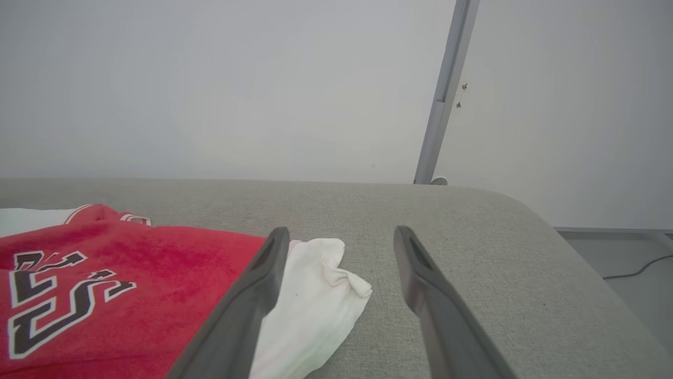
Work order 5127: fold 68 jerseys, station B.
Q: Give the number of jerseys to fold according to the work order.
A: The work order calls for 68 jerseys to be folded.
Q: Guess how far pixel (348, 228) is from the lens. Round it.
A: 32 centimeters
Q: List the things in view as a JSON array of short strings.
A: ["red and white garment", "grey table", "two gripper fingers", "pale wall or panel", "grey post", "thin dark cable", "floor"]
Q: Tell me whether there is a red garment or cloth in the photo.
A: Yes, there is a red piece of clothing or cloth on the left.
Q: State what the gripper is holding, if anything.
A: The gripper isn't holding anything; its fingers are open with nothing gripped between them.
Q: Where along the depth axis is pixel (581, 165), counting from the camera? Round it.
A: 67 centimeters
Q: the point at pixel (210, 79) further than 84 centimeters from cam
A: no
